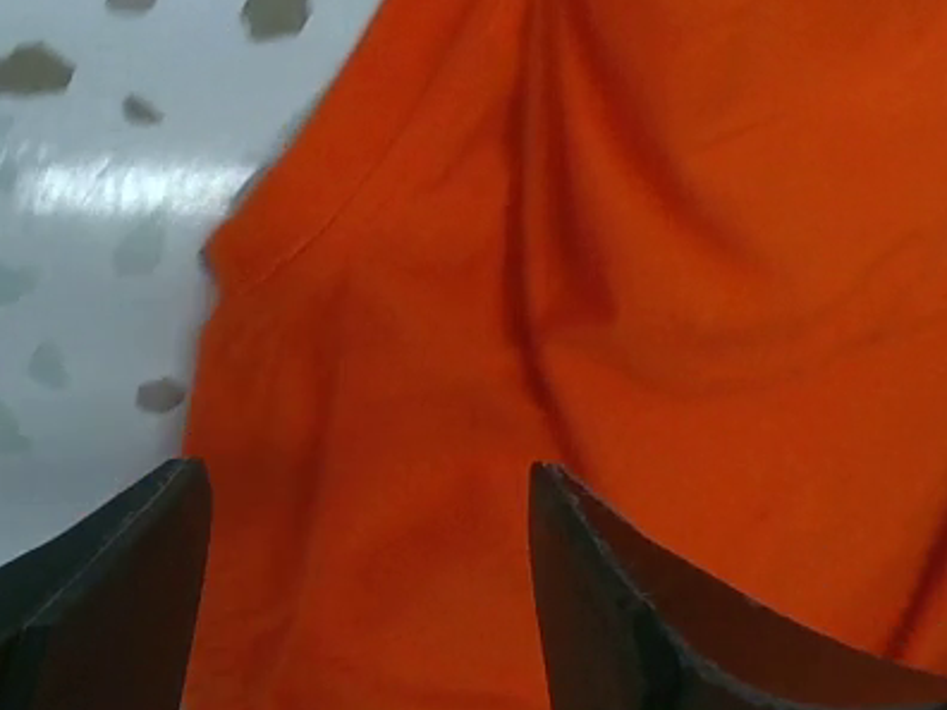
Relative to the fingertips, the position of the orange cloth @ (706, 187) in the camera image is higher.
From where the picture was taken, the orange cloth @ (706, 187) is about 0.22 meters away.
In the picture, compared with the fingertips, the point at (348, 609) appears lower.
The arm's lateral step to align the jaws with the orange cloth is 0.08 meters to the right.
